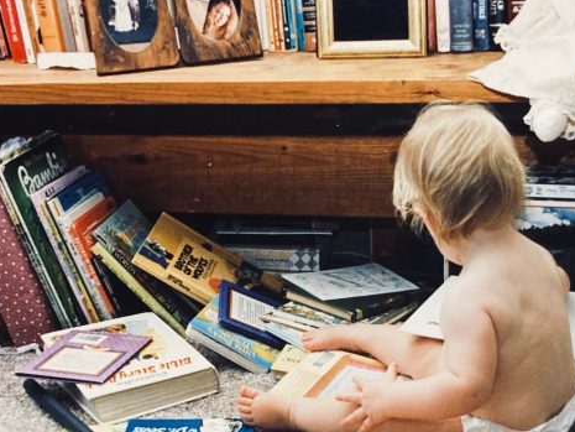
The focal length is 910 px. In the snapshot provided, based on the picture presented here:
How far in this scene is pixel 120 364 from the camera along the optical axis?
1472 millimetres

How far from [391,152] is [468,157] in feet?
1.76

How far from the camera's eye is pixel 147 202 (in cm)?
183

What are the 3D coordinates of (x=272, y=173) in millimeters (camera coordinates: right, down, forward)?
(-28, -79, 1719)

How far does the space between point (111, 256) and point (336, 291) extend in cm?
41

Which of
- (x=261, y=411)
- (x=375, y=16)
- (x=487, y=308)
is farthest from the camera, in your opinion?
(x=375, y=16)

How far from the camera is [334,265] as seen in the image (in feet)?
6.01

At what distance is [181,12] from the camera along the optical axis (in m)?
1.65

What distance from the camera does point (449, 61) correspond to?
1552mm

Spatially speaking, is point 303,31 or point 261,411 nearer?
point 261,411

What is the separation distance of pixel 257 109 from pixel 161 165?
0.73ft

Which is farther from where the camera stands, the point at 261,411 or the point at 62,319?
the point at 62,319

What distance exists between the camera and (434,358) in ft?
4.39

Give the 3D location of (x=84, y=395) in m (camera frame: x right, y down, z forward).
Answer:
(-0.31, 0.27, 1.41)

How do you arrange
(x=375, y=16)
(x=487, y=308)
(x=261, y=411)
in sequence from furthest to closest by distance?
(x=375, y=16) > (x=261, y=411) > (x=487, y=308)

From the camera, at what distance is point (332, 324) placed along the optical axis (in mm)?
1549

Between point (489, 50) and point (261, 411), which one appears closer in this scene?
point (261, 411)

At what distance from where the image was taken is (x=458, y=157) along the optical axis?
1096mm

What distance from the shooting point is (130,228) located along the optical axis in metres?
1.73

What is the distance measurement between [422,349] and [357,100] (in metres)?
0.41

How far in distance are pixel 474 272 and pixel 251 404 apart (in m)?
0.41

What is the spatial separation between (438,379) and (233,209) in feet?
2.45

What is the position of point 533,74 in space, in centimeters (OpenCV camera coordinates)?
(38, -22, 139)
